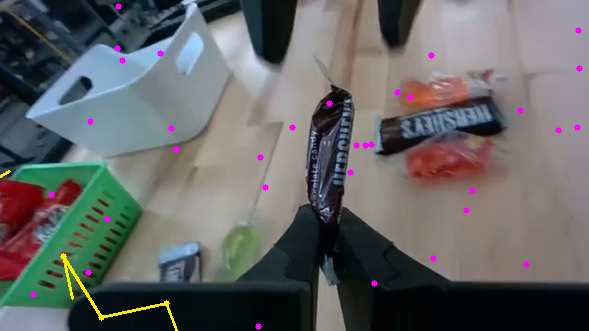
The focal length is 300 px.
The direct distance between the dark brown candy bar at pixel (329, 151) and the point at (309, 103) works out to 0.183 metres.
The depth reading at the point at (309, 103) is 0.268 metres.
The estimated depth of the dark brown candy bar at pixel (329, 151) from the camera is 0.093 metres.
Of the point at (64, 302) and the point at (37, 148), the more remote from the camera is the point at (37, 148).
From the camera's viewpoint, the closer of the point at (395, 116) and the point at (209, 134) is the point at (395, 116).
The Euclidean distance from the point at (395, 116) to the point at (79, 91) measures 0.387 metres.
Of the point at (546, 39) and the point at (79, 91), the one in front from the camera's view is the point at (546, 39).
